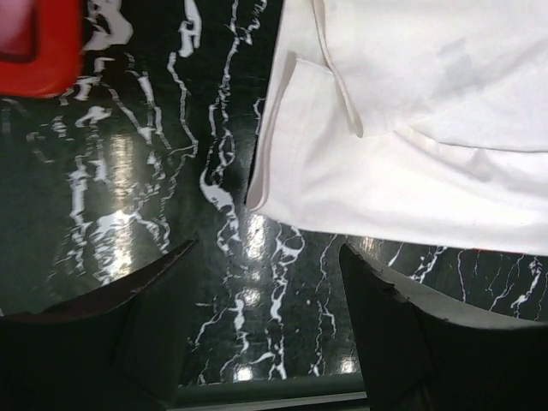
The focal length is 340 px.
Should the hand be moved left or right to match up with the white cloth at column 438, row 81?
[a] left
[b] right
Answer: [b]
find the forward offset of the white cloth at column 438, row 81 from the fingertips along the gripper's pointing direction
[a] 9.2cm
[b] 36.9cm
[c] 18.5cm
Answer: [c]
